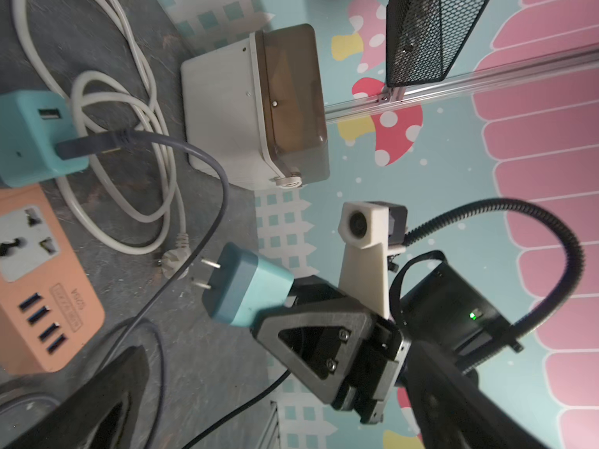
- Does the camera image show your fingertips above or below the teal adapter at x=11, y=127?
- below
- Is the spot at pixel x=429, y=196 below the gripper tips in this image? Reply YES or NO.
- NO
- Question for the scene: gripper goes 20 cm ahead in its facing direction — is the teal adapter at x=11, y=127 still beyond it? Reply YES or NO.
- NO
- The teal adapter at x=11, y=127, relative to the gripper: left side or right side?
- left
